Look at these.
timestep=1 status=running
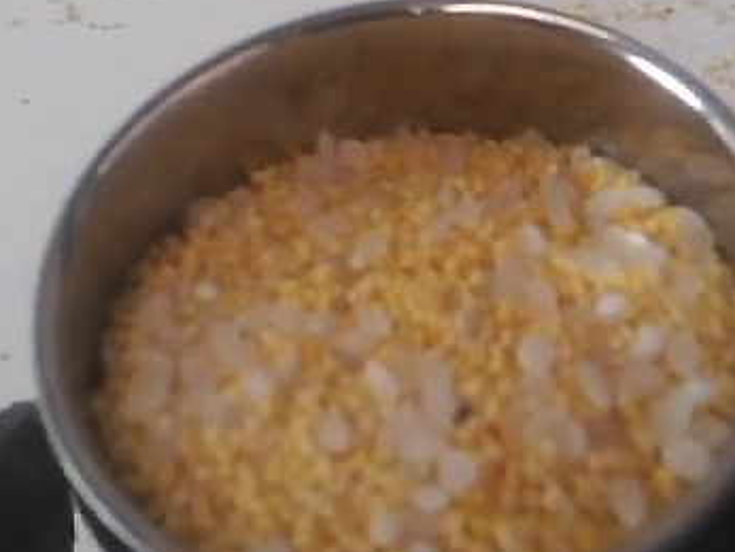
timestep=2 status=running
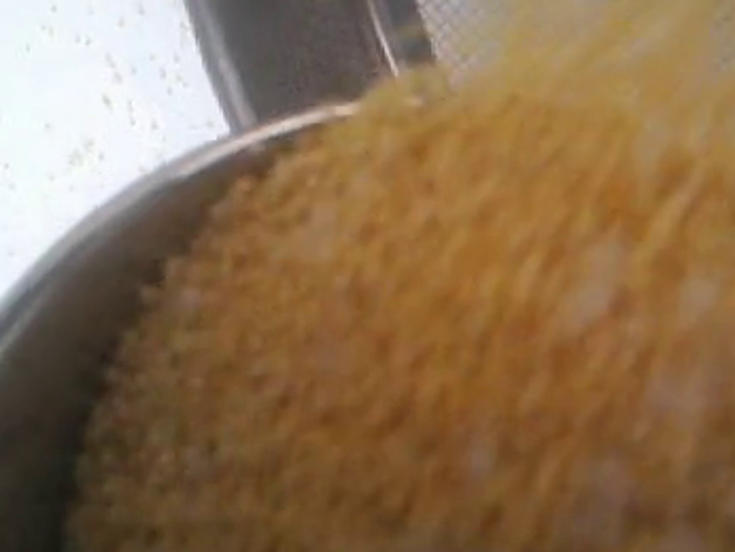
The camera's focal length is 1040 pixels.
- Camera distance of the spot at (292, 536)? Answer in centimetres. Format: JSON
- {"result_cm": 8.4}
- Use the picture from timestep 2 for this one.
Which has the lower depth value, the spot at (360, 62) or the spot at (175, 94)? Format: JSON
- {"result": "spot at (360, 62)"}
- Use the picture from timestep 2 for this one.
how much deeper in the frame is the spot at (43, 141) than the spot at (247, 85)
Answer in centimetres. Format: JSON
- {"result_cm": 16.6}
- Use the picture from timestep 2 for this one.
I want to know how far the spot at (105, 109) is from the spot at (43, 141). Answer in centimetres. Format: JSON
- {"result_cm": 4.2}
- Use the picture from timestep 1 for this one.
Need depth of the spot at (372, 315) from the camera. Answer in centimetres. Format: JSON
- {"result_cm": 9.9}
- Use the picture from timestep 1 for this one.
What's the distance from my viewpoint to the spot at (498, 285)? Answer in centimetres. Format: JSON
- {"result_cm": 10.1}
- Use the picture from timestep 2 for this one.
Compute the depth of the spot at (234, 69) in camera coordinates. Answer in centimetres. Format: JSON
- {"result_cm": 18.5}
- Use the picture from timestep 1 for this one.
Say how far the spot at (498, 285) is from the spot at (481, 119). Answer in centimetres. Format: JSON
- {"result_cm": 2.4}
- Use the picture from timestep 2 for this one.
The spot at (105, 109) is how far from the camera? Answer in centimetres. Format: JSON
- {"result_cm": 32.1}
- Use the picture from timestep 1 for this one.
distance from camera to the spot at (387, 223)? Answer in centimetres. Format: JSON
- {"result_cm": 10.8}
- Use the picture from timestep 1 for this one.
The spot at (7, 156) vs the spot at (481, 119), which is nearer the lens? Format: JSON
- {"result": "spot at (481, 119)"}
